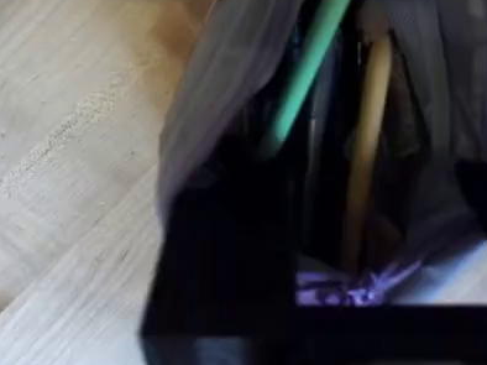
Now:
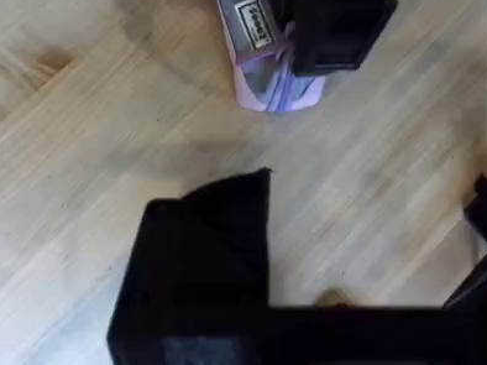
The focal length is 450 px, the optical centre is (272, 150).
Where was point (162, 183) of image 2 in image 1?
out of view
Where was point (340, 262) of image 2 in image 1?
out of view
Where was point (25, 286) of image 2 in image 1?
out of view
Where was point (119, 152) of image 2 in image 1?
out of view
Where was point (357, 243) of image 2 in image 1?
out of view
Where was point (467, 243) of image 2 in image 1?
out of view
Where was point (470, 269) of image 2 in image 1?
out of view
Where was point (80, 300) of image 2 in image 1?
out of view
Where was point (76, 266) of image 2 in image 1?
out of view
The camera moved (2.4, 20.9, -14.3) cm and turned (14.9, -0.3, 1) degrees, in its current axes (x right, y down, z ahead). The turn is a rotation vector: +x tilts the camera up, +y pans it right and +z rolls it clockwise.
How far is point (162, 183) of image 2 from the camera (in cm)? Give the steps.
Same point in image 1: out of view, so can't triangulate
Estimated depth: about 35.9 cm
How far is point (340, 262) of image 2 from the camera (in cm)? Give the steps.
Same point in image 1: out of view, so can't triangulate
Estimated depth: about 38.2 cm
